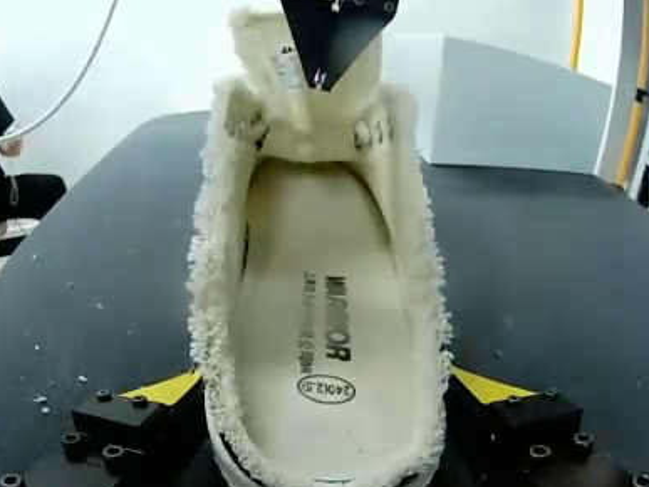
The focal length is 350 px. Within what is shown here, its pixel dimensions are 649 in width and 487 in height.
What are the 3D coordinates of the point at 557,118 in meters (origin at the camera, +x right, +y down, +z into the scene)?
(0.290, -0.158, 0.353)

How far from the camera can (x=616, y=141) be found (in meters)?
1.50

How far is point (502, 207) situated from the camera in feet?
0.92

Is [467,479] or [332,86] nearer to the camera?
[467,479]

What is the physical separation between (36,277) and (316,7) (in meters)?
0.23

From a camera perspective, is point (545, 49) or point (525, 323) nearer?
point (525, 323)

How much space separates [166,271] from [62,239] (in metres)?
0.12

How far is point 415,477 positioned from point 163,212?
0.809 feet

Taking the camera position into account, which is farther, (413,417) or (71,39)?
(71,39)

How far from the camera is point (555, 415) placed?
6.2cm

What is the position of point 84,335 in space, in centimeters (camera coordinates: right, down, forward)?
(-11.9, 4.5, 14.3)

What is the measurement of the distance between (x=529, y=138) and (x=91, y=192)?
0.49 metres

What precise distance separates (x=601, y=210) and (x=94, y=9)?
5.629 ft

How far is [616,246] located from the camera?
0.768 ft

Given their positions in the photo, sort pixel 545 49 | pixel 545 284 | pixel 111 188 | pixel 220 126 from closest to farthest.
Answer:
1. pixel 220 126
2. pixel 545 284
3. pixel 111 188
4. pixel 545 49

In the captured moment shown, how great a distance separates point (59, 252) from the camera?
20.3 centimetres

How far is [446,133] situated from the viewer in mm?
350

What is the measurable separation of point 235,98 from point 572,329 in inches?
7.75

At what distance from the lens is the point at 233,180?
0.11 metres

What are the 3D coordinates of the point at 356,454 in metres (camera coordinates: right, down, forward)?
(0.008, 0.055, 0.081)

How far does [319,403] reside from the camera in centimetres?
9.6

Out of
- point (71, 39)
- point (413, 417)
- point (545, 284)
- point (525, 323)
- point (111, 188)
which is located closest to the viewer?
point (413, 417)

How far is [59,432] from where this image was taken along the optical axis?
9.5 cm
